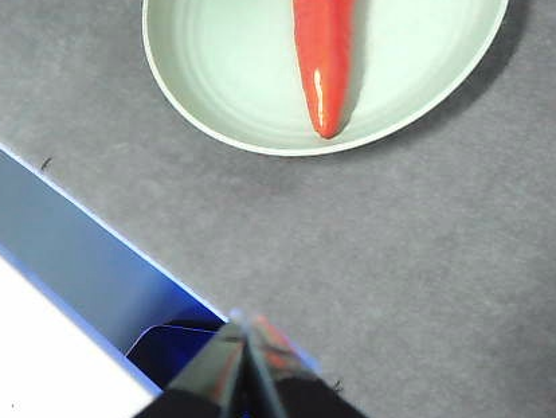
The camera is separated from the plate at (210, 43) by 0.36 m.
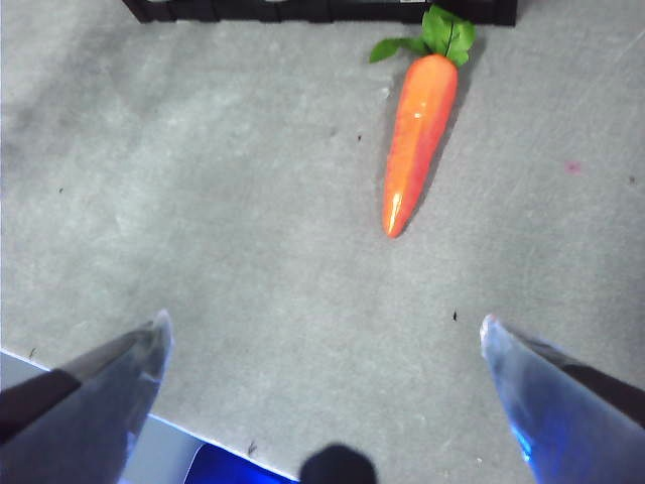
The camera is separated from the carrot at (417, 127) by 0.33 m.
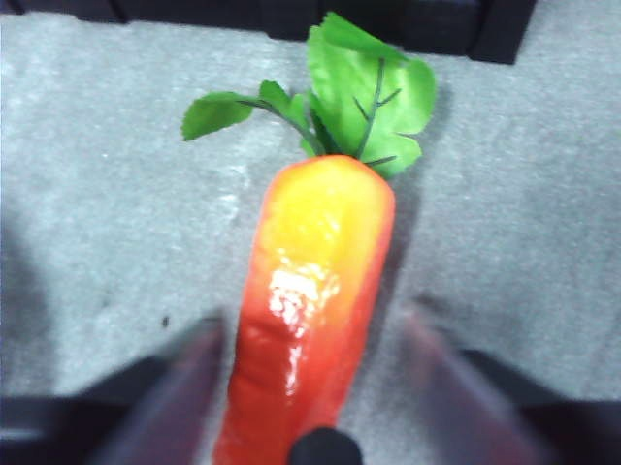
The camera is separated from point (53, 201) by 0.17 m.
